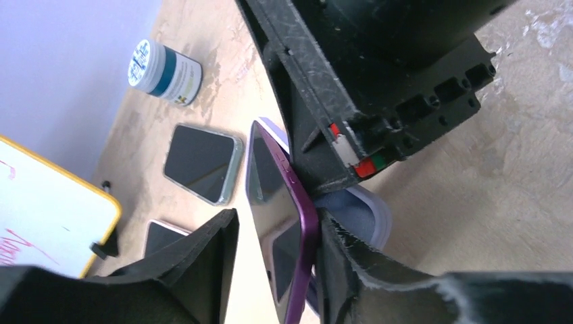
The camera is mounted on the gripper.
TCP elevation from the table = 78mm
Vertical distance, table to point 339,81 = 126mm
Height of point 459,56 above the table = 81mm
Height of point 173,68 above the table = 41mm
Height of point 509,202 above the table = 0mm
